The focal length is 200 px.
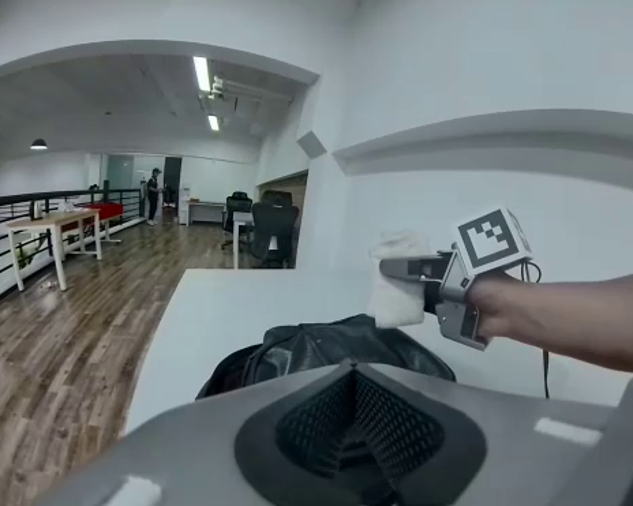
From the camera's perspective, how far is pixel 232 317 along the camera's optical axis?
505 mm

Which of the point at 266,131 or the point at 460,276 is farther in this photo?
the point at 266,131

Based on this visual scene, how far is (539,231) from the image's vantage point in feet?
1.432

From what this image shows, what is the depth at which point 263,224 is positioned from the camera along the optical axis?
2.282 meters

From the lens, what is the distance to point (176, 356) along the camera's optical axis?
1.128 ft

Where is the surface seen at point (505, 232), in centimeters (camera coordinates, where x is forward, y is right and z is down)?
(15.4, 18.6, -2.4)

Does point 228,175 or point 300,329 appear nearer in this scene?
point 300,329

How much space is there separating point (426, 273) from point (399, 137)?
97.3 centimetres

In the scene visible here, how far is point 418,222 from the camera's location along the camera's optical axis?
94.7 centimetres

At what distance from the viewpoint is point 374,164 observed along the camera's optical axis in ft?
4.237

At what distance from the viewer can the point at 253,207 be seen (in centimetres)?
225.0

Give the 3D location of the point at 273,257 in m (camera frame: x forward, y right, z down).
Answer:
(2.429, -0.504, 0.046)

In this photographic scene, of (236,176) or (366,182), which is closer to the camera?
(366,182)

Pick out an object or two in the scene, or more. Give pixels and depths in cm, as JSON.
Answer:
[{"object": "backpack", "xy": [298, 347], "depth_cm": 32.6}, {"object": "cloth", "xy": [399, 293], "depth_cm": 27.3}]

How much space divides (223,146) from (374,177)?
5.599 meters

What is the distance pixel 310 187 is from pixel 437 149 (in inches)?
46.41

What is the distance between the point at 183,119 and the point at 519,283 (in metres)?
7.152

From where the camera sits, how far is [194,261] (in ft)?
9.902
